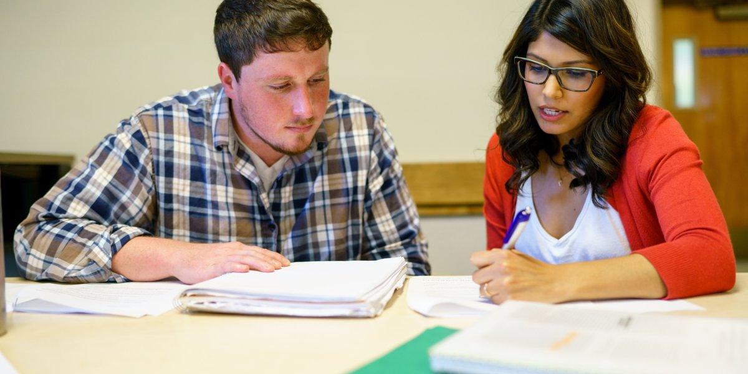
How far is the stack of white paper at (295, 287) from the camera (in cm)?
96.5
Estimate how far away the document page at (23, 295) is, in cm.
119.6
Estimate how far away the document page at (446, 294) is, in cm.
99.9
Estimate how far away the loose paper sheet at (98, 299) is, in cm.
108.0
